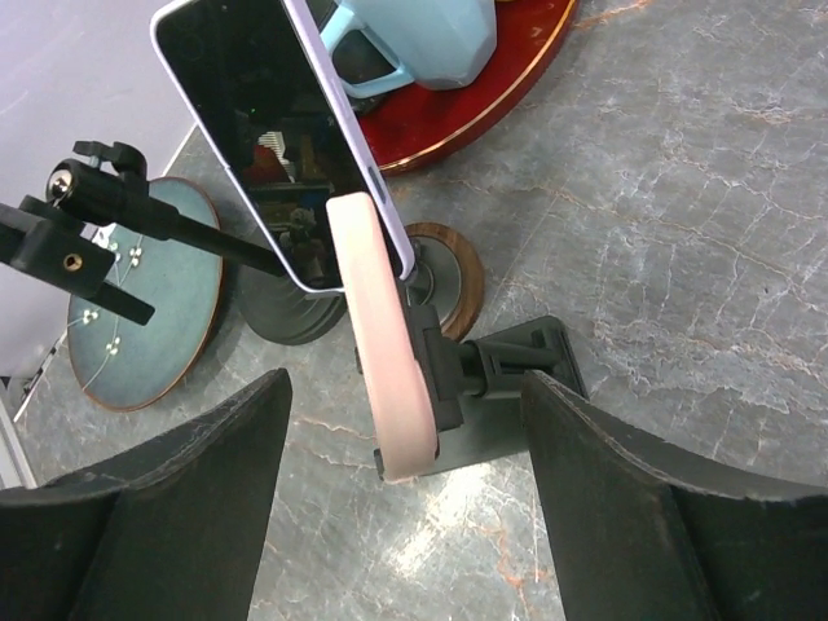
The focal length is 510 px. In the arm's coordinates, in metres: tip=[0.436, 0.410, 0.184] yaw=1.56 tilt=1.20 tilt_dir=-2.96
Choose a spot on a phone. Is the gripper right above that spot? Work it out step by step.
Phone: pixel (249, 64)
Spot straight below the gripper: (462, 398)
Error right in the image ≈ -0.068 m
Error up in the image ≈ 0.137 m
Image right, in the arm's axes = (cos(yaw), sin(yaw)) = (cos(1.56), sin(1.56)) = (0.011, 1.000)
Image up, in the arm's axes = (-sin(yaw), cos(yaw)) = (-1.000, 0.011)
Move = error right × image right + error up × image up = -0.068 × (0.011, 1.000) + 0.137 × (-1.000, 0.011) = (-0.138, -0.066) m
New position = tip + move = (0.436, 0.410) + (-0.138, -0.066) = (0.298, 0.344) m
Length of the move = √((-0.138)² + (-0.066)²) = 0.153 m
Lined up (within 0.02 m)? 0.153 ≥ 0.02, so no
